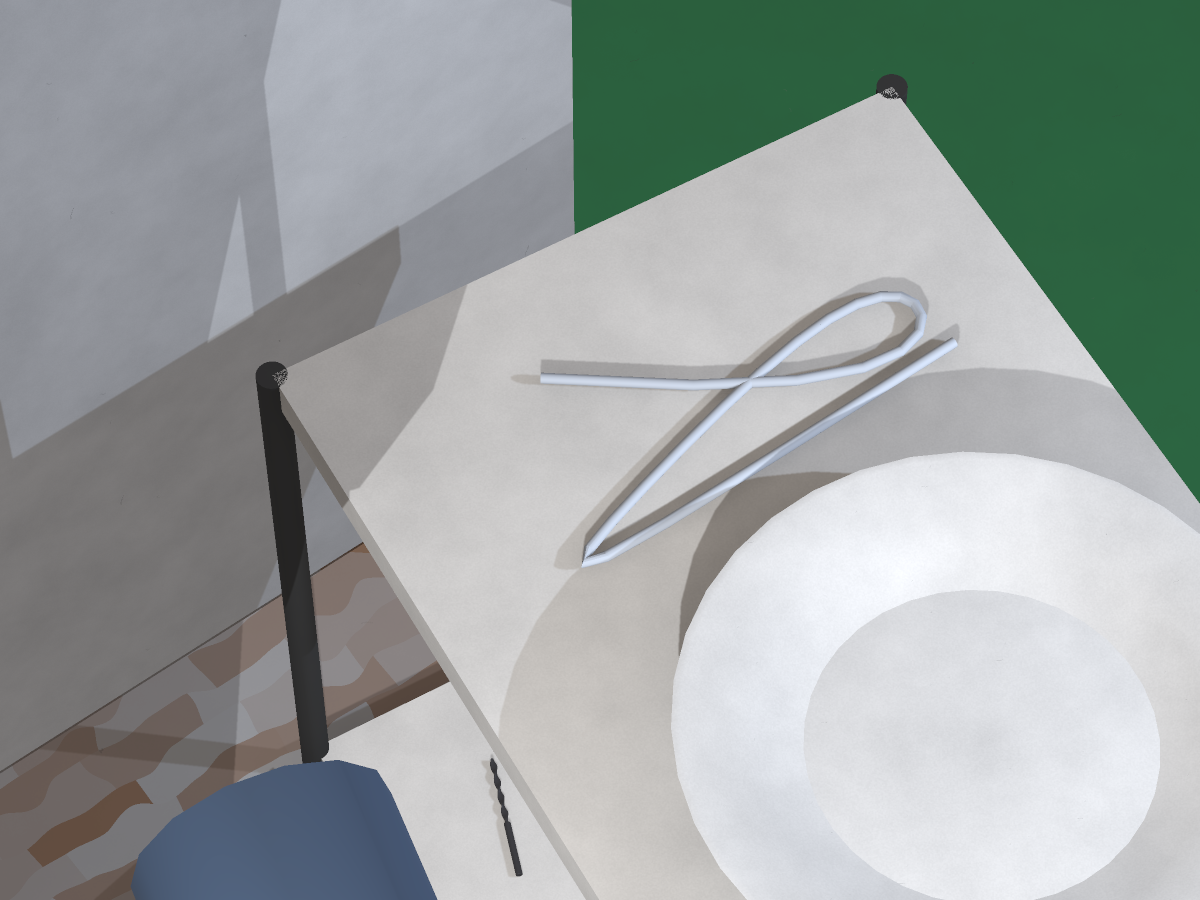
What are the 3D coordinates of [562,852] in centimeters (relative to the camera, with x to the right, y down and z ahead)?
(-1.3, 14.2, 162.2)

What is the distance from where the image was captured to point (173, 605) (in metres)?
2.541

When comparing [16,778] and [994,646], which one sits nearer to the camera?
[994,646]

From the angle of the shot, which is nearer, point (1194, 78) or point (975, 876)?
point (975, 876)

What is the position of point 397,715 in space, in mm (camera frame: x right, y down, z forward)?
(-87, 114, 1974)

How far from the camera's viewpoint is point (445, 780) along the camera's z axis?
195.8 cm

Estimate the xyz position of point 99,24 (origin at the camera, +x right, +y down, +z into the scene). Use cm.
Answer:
(-22.8, -19.4, 210.1)

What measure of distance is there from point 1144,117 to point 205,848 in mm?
2026

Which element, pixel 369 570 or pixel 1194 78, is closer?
pixel 369 570

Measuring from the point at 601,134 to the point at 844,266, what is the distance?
1.546 m

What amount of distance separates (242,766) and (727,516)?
37.6 cm

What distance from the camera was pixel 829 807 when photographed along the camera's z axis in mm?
1616

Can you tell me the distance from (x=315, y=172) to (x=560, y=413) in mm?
630

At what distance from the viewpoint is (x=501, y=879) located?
6.342ft

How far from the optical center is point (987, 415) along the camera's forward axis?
170.6 cm

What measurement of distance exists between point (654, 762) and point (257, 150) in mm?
707

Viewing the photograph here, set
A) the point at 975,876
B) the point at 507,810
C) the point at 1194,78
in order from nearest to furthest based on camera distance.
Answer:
the point at 975,876, the point at 507,810, the point at 1194,78

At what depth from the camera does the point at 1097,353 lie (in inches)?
125.12

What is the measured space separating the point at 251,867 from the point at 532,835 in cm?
60.4

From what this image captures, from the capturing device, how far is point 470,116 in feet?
7.765

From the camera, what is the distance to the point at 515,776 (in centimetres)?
163.7

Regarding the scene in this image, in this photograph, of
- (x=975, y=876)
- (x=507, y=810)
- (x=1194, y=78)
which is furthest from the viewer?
(x=1194, y=78)

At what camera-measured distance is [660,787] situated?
1625 mm
